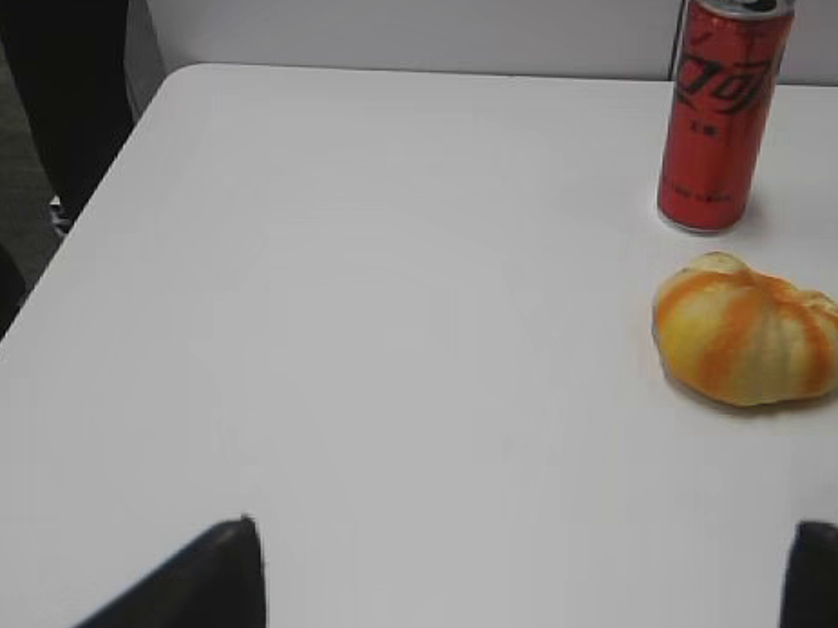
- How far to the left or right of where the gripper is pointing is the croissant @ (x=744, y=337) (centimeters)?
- 10.6 centimeters right
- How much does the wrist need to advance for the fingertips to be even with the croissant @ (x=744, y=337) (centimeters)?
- About 28.7 centimeters
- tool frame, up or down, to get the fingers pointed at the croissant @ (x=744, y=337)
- Down
